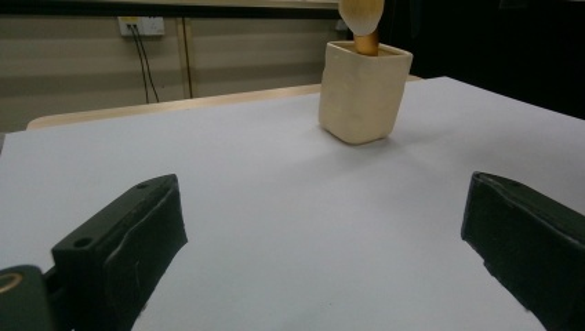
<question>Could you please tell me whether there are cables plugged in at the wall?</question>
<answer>Yes, there are.</answer>
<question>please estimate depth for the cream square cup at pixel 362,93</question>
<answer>13.1 in</answer>
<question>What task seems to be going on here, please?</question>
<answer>A gripper with open jaws seems to be approaching an item on the table, perhaps to pick it up.</answer>
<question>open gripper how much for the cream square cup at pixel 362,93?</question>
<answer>3.7 in</answer>
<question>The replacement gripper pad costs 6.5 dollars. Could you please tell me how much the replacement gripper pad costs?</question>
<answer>The replacement gripper pad costs 6.5 dollars.</answer>
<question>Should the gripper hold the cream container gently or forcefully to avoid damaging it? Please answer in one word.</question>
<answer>Gently</answer>
